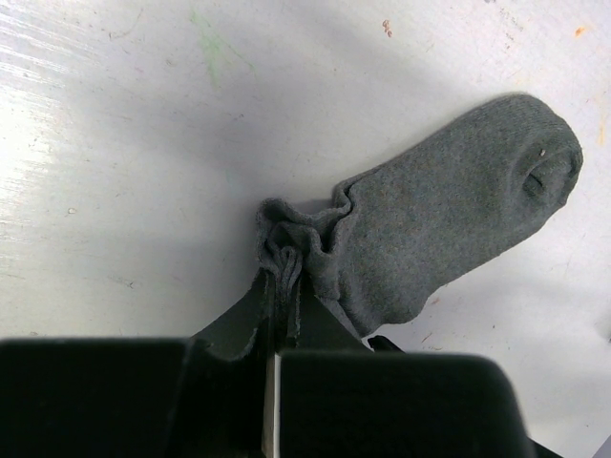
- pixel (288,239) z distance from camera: 14 centimetres
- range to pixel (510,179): 18 centimetres
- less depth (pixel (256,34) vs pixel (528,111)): Pixel (256,34)
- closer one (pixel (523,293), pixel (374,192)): Pixel (374,192)
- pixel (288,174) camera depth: 14 centimetres
